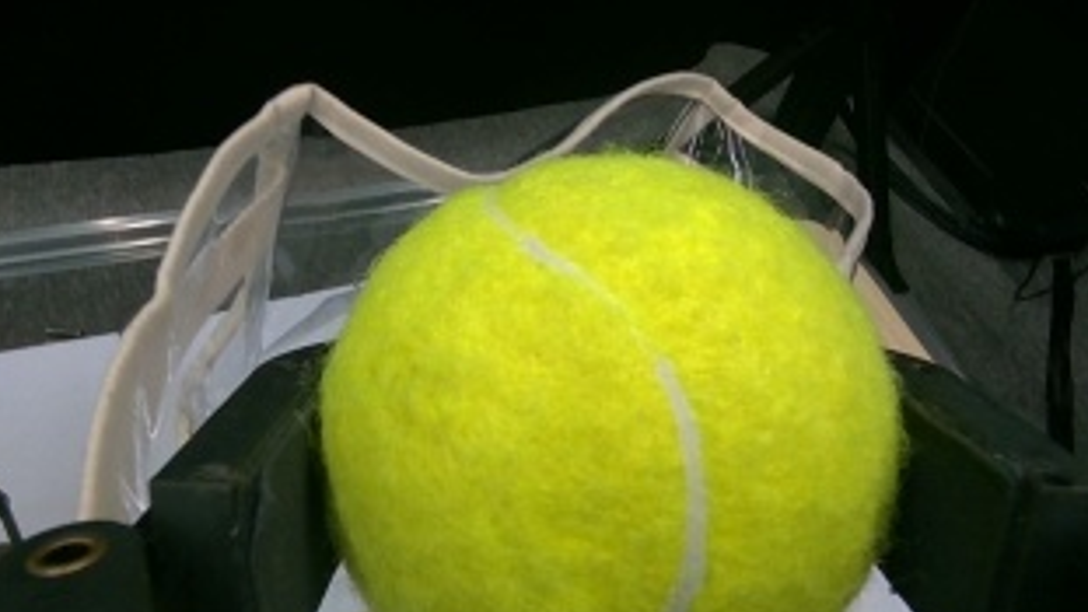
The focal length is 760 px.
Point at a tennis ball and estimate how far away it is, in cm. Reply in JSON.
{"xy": [610, 431], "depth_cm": 6.7}
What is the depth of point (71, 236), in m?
1.190
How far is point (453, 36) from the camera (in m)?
1.252
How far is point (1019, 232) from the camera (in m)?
1.465
